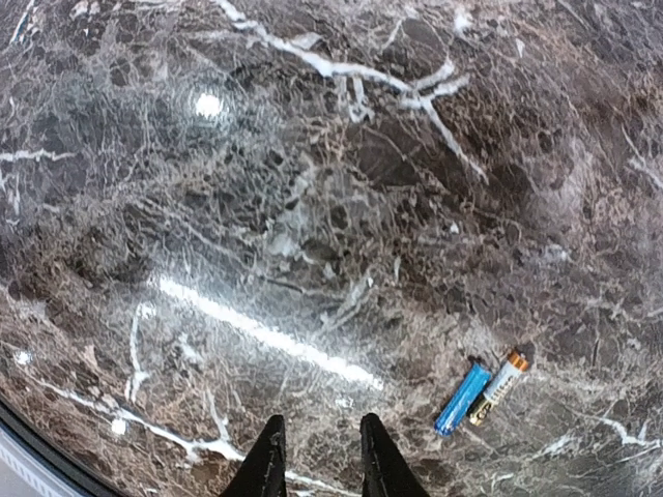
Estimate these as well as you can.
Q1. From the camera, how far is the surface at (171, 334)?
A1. Approx. 0.177 m.

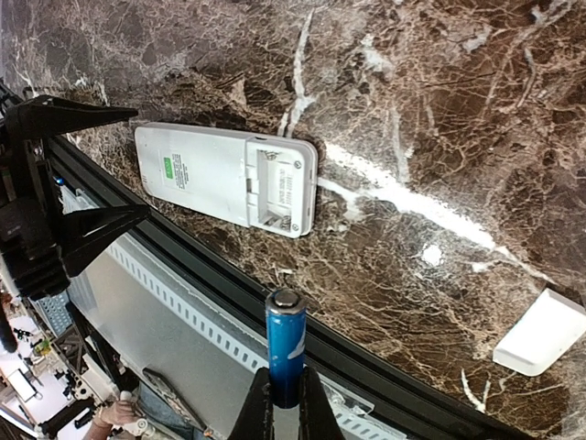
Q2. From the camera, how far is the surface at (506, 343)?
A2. Approx. 0.145 m.

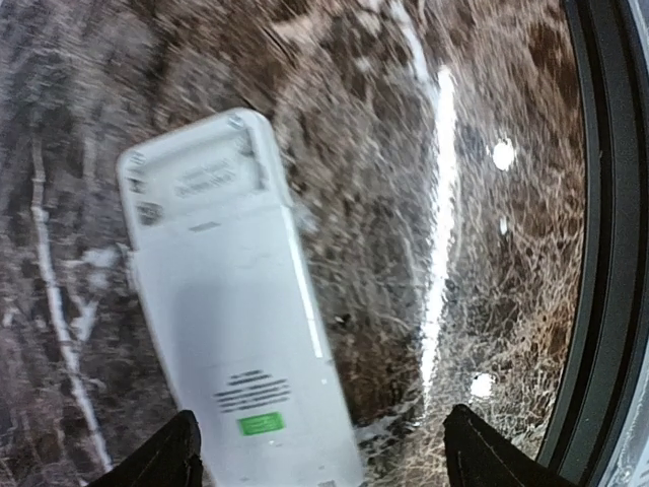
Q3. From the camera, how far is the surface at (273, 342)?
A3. Approx. 0.102 m.

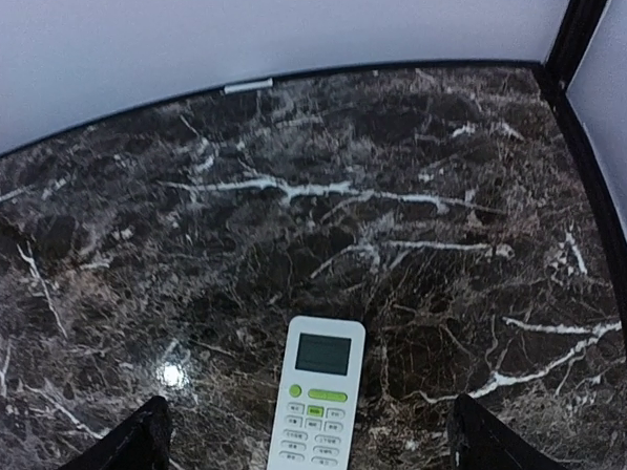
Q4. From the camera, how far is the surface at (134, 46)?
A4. Approx. 0.349 m.

